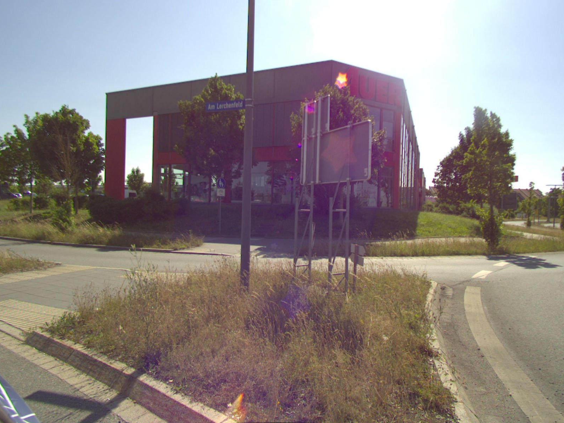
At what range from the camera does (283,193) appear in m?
27.5

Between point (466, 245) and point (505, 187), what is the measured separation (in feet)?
9.30

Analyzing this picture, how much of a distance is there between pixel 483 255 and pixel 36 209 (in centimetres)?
3771

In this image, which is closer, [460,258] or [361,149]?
[361,149]

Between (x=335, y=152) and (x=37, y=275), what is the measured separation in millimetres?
6857

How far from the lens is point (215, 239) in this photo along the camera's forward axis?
18.2 m

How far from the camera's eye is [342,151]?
5.96 m

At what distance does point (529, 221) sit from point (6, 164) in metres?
54.0

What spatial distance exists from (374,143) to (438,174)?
45.2 m

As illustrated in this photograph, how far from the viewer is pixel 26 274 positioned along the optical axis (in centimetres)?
767

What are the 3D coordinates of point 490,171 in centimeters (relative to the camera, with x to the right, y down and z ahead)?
(898, -169, 1526)

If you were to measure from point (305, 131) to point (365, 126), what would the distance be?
1.56m

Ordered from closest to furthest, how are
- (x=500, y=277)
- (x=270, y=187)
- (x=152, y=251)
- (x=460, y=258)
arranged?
(x=500, y=277)
(x=460, y=258)
(x=152, y=251)
(x=270, y=187)

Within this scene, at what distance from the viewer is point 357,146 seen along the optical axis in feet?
18.5

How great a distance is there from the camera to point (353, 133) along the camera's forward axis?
226 inches

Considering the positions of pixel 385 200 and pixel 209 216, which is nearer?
pixel 209 216

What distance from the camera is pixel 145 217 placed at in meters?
23.6

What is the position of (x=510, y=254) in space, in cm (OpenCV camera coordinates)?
(880, 161, 1367)

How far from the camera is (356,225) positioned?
21031 mm

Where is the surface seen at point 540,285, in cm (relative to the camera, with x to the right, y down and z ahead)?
(531, 147, 729)

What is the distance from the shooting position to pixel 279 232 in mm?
19388

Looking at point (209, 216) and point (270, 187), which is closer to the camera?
point (209, 216)

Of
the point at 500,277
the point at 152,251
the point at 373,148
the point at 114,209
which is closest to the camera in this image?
the point at 373,148
